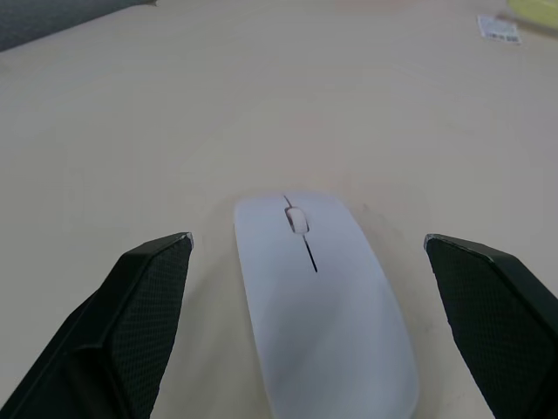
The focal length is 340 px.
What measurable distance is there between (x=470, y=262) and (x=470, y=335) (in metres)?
0.017

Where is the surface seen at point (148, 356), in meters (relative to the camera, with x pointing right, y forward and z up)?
(-0.027, 0.070, -0.030)

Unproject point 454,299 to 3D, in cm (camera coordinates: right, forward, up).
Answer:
(4.4, 8.6, -2.3)

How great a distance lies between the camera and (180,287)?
3.60 inches

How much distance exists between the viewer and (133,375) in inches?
2.49

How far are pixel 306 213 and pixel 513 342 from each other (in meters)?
0.101

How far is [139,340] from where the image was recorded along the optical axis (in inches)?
2.58

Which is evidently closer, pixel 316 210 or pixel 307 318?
pixel 307 318

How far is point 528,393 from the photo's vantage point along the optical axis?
0.061 meters

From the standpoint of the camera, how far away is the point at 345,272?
0.426ft

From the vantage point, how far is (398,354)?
12.1 centimetres

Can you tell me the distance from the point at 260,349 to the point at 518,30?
0.483m

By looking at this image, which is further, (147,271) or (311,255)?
(311,255)

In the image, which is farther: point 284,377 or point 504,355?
point 284,377

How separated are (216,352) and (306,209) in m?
0.073

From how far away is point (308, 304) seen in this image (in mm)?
119

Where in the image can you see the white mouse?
(323,305)

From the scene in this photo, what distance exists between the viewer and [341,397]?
105 mm
